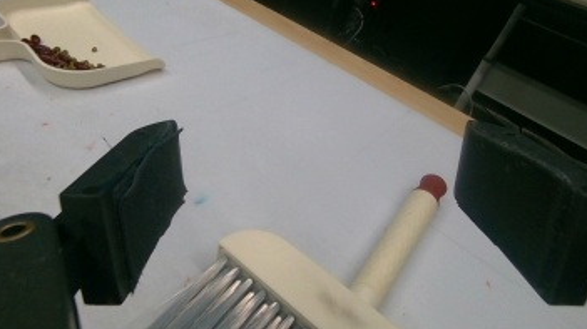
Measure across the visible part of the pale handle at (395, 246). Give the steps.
Physical span: about 1.9 cm
Endpoints: (383, 239), (409, 254)
Apparent span = sqrt((409 - 383)^2 + (254 - 239)^2) = 30 px
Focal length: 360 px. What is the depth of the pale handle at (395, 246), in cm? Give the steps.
Distance from the camera = focal length * physical span / apparent span = 360 * 1.9 / 30 = 22.8 cm
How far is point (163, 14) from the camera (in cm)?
47.6
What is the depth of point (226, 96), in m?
0.362
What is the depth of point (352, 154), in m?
0.332
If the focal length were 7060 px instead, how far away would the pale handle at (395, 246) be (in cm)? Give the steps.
Distance from the camera = focal length * physical span / apparent span = 7060 * 1.9 / 30 = 447.1 cm
